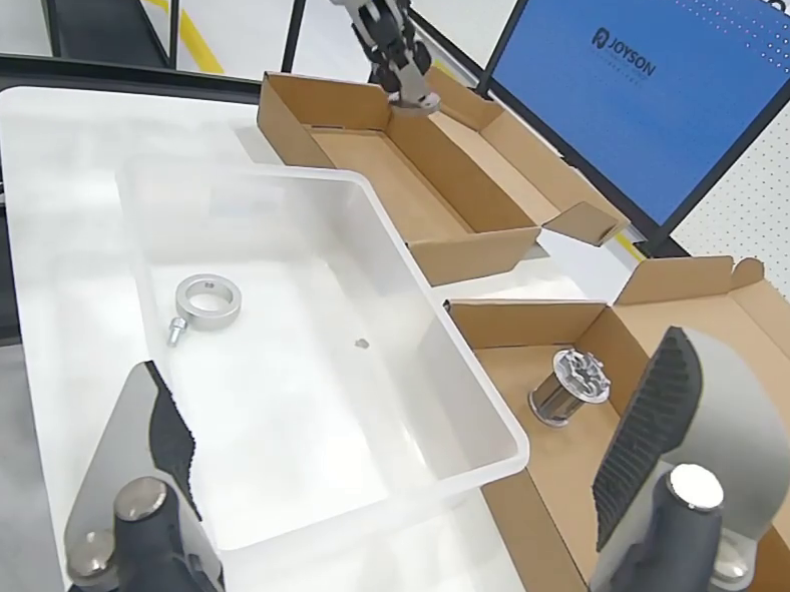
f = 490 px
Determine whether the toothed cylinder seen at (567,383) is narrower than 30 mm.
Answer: nope
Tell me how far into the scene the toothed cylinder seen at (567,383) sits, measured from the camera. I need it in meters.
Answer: The camera is 0.419 m from the toothed cylinder seen at (567,383).
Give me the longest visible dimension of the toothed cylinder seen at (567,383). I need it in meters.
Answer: About 0.074 m.
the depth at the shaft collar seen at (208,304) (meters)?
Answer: I'd estimate 0.389 m.
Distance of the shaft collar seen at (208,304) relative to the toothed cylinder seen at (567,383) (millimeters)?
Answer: Just about 303 mm.
